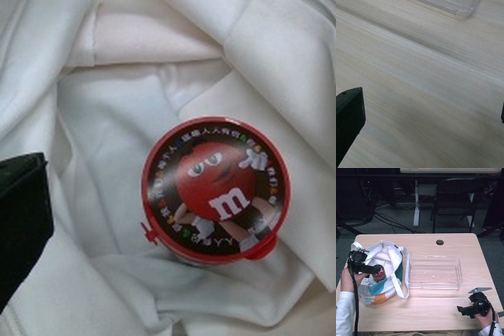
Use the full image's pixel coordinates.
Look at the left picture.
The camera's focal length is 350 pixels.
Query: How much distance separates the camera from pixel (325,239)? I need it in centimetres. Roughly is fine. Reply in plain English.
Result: The distance from the camera to pixel (325,239) is 19 cm.
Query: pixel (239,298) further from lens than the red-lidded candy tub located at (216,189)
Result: Yes.
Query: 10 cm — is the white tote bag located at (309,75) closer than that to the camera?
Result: No.
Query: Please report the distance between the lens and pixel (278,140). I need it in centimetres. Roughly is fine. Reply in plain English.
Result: The estimated depth of pixel (278,140) from the camera is 23 cm.
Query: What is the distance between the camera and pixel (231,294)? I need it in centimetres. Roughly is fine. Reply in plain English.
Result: Pixel (231,294) lies at roughly 19 cm from the camera.
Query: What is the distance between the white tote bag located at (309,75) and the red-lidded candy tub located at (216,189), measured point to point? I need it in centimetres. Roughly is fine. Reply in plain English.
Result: The distance of the white tote bag located at (309,75) from the red-lidded candy tub located at (216,189) is about 11 cm.
